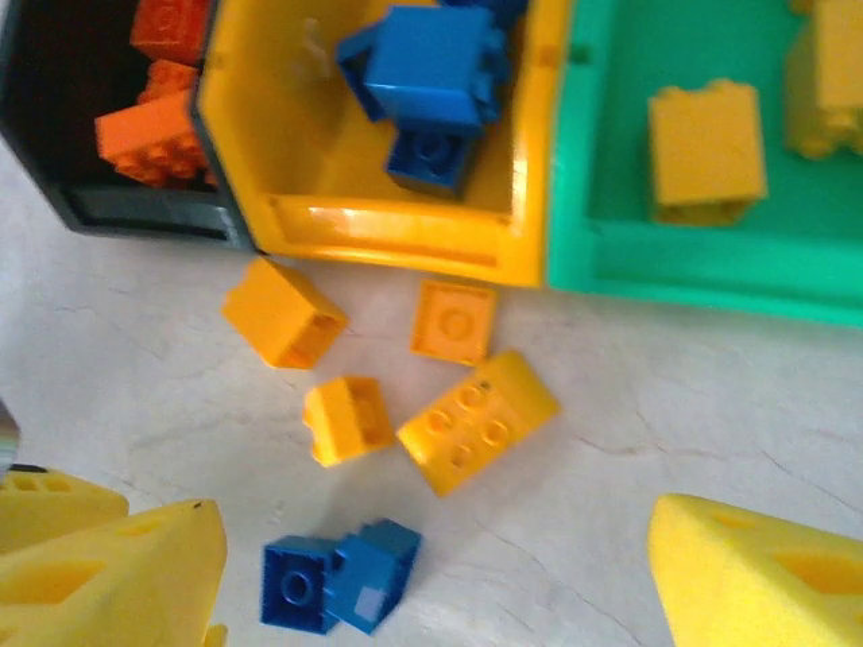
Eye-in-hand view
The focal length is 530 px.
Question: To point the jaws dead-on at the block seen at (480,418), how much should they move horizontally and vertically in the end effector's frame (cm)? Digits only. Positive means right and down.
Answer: (1.9, 4.9)

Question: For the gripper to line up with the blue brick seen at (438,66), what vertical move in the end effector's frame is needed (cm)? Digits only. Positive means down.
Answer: -7.2

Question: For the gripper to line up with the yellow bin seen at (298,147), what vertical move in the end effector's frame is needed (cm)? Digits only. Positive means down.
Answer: -4.1

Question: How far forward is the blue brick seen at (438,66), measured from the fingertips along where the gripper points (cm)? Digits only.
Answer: 13.2

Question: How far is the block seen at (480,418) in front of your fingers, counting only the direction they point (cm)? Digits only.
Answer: 9.8

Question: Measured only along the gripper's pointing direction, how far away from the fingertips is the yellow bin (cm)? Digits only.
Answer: 16.5

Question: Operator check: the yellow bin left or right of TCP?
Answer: left

